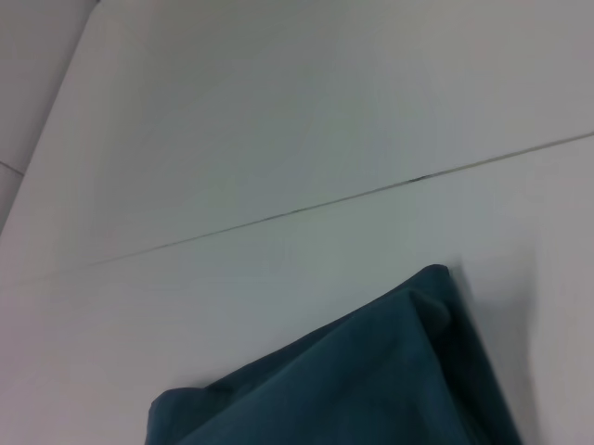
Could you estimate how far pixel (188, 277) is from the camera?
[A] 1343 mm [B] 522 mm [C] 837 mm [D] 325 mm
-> B
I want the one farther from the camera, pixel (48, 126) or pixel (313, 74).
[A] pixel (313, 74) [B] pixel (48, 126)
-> B
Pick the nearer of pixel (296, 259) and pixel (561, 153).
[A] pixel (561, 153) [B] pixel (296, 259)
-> A
